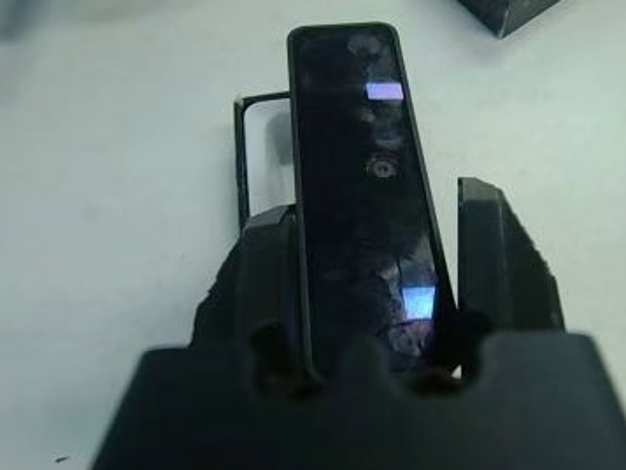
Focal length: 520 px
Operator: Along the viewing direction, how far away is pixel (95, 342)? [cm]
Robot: Estimated at 17.2 cm.
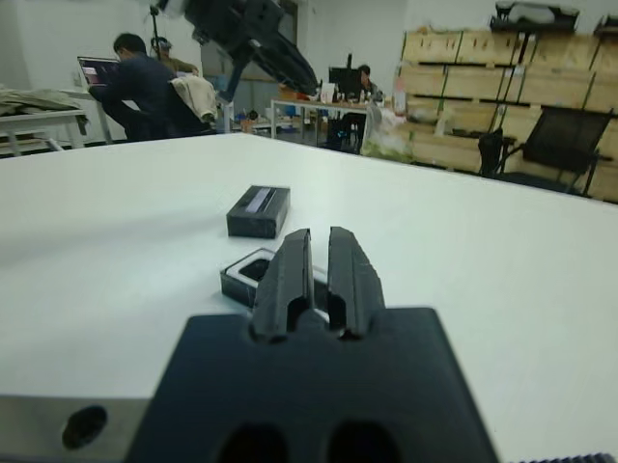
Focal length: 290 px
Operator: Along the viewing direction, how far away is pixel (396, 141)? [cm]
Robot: Estimated at 256.6 cm.
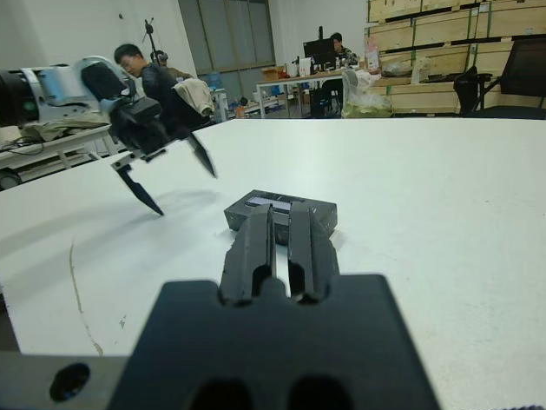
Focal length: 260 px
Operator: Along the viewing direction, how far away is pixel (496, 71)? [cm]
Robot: Estimated at 194.4 cm.
